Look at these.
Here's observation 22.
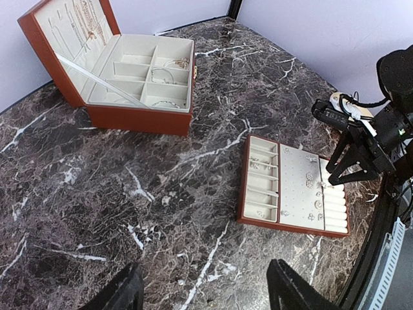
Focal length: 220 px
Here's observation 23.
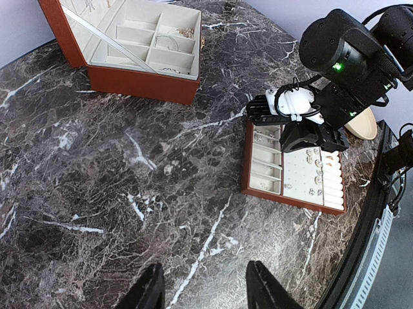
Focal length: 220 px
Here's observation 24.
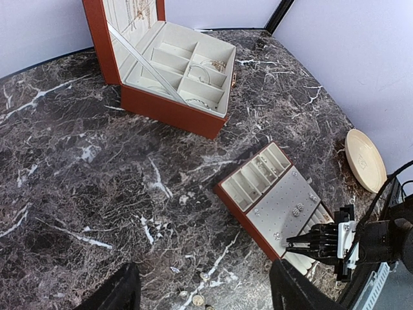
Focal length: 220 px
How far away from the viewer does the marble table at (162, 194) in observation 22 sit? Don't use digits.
thirty-two centimetres
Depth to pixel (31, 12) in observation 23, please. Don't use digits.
twenty-eight centimetres
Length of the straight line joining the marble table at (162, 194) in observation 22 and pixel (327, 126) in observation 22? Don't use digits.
forty-two centimetres
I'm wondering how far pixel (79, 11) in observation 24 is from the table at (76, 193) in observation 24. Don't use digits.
thirty-five centimetres
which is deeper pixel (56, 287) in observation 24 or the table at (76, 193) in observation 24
the table at (76, 193) in observation 24
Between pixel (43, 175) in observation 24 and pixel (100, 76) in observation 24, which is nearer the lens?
pixel (43, 175) in observation 24
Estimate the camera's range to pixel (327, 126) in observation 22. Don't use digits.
forty-eight centimetres
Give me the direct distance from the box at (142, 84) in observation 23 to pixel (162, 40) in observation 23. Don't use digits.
thirteen centimetres
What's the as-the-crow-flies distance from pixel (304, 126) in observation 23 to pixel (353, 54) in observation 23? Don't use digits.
thirteen centimetres
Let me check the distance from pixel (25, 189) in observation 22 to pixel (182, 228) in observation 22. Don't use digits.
twenty-six centimetres
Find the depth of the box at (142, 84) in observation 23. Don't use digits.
thirty-two centimetres
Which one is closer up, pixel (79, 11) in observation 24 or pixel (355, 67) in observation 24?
pixel (79, 11) in observation 24
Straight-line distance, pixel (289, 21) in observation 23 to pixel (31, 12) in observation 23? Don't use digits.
seventy-seven centimetres
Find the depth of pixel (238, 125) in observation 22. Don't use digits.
forty-two centimetres
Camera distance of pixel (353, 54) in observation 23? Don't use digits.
sixteen centimetres
